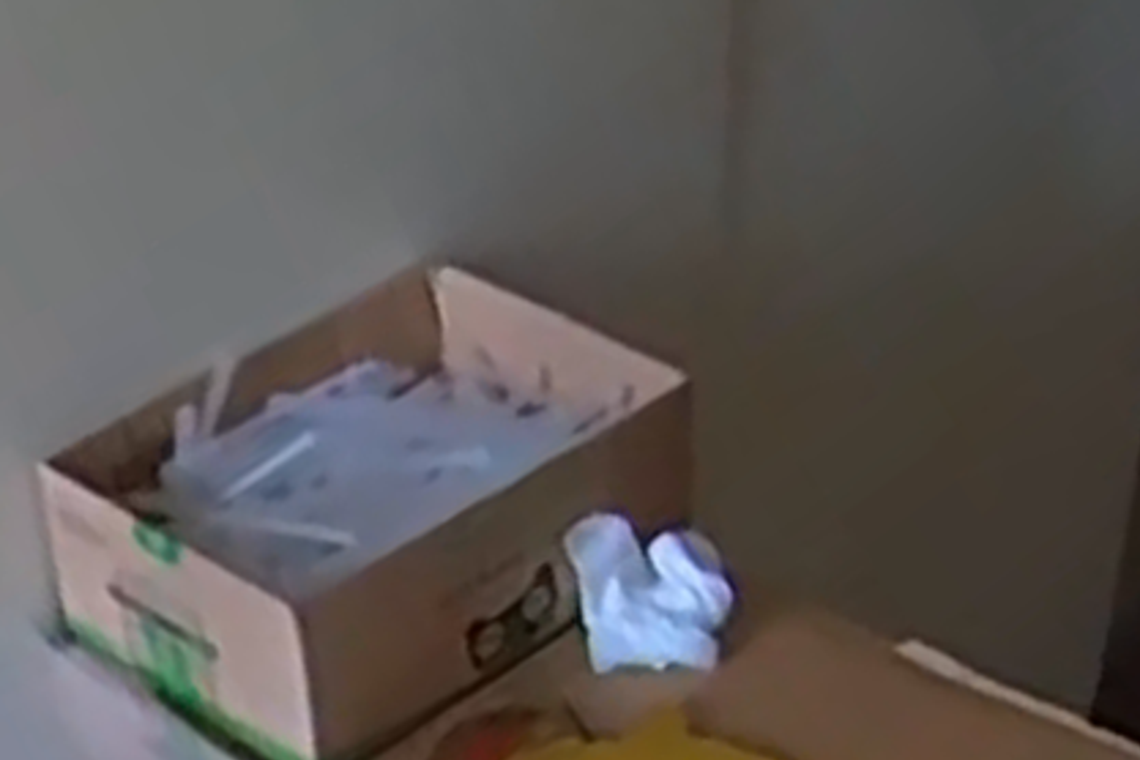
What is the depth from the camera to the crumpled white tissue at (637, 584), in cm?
71.7
